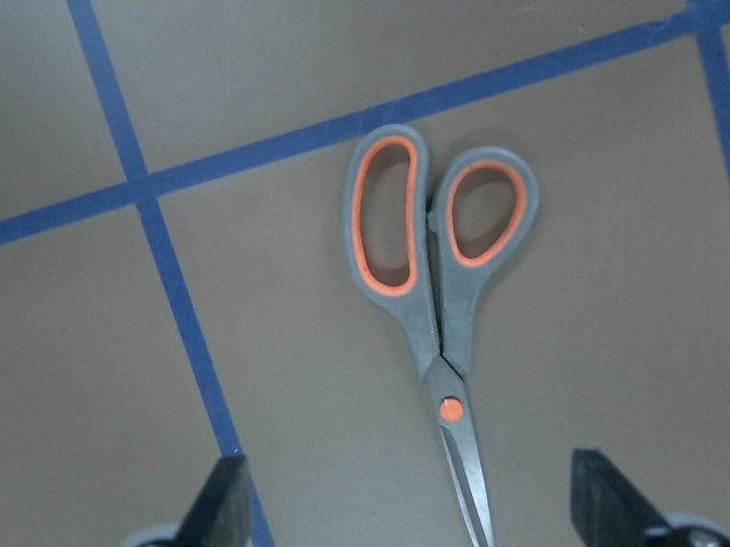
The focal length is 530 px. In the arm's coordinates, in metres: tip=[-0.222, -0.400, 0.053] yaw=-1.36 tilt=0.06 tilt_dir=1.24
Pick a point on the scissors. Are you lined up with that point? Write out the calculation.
Scissors: pixel (439, 341)
Spot straight below the gripper: (405, 395)
Gap right in the image ≈ 0.014 m
Gap up in the image ≈ 0.025 m
Image right, in the arm's axes = (cos(yaw), sin(yaw)) = (cos(-1.36), sin(-1.36)) = (0.209, -0.978)
Image up, in the arm's axes = (-sin(yaw), cos(yaw)) = (0.978, 0.209)
Move = gap right × image right + gap up × image up = 0.014 × (0.209, -0.978) + 0.025 × (0.978, 0.209) = (0.027, -0.008) m
Goal = tip + move = (-0.222, -0.400) + (0.027, -0.008) = (-0.195, -0.408) m
Distance to move = √(0.027² + (-0.008)²) = 0.028 m
Lined up (within 0.02 m)? 0.028 ≥ 0.02, so no
